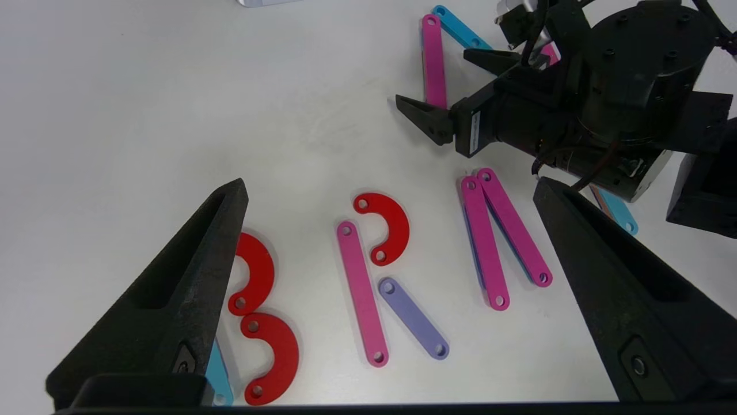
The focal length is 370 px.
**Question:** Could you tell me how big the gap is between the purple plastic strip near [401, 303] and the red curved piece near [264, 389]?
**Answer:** ~0.08 metres

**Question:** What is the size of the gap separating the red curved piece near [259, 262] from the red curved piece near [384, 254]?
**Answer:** ~0.09 metres

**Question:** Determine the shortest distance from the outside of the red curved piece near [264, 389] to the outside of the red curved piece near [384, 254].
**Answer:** ~0.09 metres

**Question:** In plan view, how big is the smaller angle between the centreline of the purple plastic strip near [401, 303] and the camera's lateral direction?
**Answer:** ~50 deg

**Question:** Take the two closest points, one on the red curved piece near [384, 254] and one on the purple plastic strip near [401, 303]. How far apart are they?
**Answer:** ~0.01 metres

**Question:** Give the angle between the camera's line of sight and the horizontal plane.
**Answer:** ~73 deg

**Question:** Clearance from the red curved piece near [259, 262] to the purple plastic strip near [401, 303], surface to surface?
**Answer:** ~0.09 metres

